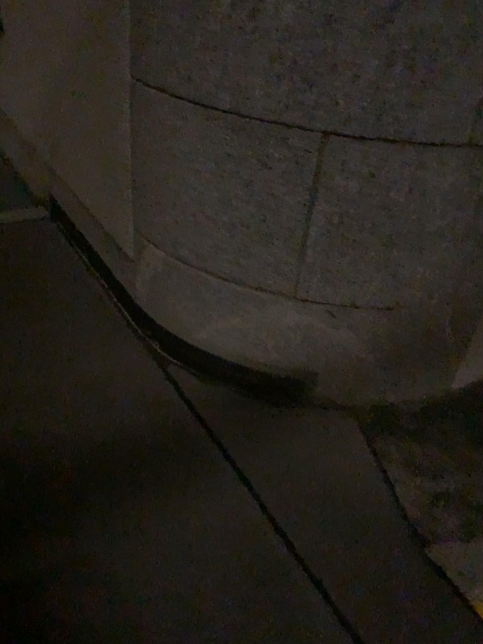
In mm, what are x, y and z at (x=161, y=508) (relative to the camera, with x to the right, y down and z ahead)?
(-227, 551, 1520)

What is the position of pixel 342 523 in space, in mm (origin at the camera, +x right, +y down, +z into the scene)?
(292, 599, 1531)

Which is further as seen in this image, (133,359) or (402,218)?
(133,359)

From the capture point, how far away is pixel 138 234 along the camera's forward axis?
192cm

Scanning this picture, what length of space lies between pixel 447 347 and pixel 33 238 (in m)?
1.99

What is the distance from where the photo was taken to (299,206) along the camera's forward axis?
4.89 ft

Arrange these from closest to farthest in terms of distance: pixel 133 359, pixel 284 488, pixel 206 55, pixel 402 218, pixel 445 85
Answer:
pixel 445 85
pixel 206 55
pixel 402 218
pixel 284 488
pixel 133 359

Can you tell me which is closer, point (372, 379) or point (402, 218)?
point (402, 218)

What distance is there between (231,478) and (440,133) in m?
1.13

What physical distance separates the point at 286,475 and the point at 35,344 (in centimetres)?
108

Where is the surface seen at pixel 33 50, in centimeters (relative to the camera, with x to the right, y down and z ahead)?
(-97, -123, 247)

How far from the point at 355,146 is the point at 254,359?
798 millimetres

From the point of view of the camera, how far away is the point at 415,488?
1664 millimetres

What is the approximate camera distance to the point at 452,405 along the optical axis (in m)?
1.99

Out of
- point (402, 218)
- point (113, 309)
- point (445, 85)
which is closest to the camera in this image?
point (445, 85)

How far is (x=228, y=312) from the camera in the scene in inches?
70.1

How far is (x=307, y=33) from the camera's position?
1.25 m

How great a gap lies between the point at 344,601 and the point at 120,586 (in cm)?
57

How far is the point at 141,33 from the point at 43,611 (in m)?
1.55

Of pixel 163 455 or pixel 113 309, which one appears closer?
pixel 163 455

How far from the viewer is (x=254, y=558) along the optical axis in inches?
56.0

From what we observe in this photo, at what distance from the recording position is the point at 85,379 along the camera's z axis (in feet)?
6.25

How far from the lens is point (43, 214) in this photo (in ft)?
9.41
